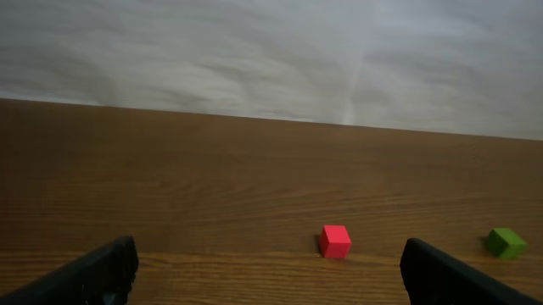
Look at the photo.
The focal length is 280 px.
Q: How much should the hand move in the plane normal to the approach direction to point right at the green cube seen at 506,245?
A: The alignment correction needed for the green cube seen at 506,245 in the gripper frame is 0.286 m right and 0.179 m down.
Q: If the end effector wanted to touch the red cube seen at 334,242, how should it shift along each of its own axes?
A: The hand-frame displacement from the fingertips to the red cube seen at 334,242 is 0.066 m right, 0.150 m down and 0.162 m forward.
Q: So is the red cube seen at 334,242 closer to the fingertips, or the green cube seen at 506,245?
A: Of the red cube seen at 334,242 and the green cube seen at 506,245, the one with less distance to the fingertips is the red cube.
